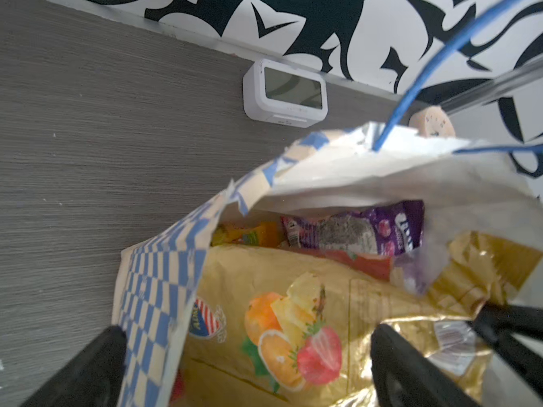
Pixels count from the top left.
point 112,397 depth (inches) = 3.4
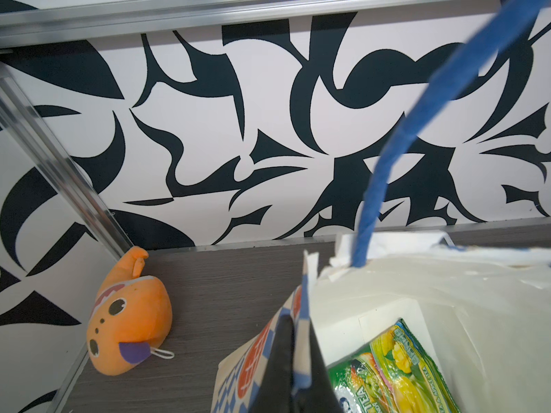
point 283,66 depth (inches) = 13.5
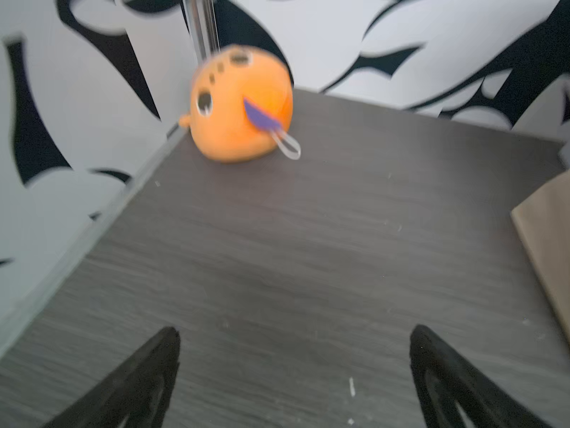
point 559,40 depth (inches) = 12.1
